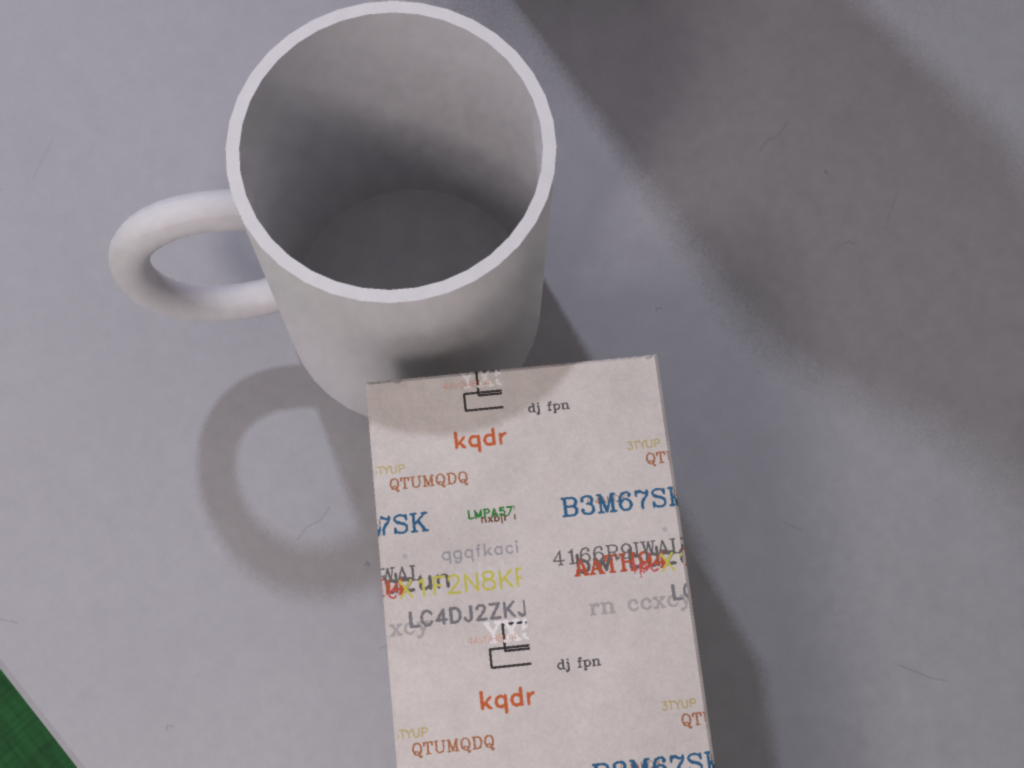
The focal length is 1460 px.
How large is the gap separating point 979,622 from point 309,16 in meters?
0.27

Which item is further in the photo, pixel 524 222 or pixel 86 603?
pixel 86 603

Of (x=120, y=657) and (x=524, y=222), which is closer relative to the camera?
(x=524, y=222)

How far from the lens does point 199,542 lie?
406 mm

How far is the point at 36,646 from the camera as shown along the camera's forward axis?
1.304 feet

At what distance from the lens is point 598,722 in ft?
1.04

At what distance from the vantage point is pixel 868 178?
1.445ft

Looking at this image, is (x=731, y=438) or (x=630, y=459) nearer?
(x=630, y=459)

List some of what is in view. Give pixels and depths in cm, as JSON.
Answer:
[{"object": "mug", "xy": [375, 201], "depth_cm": 43.2}]

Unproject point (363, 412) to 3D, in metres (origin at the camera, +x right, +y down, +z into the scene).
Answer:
(-0.042, 0.008, 0.414)

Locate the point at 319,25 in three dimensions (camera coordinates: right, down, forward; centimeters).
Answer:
(-4.4, -8.3, 33.6)

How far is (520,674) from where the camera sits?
32.1cm

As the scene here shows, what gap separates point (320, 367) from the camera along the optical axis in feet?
1.28

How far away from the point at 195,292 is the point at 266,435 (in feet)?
0.16

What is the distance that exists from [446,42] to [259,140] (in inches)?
1.97

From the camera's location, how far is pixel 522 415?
33.8 cm

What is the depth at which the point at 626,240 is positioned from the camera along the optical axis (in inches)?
17.07

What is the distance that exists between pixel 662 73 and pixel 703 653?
0.18 meters
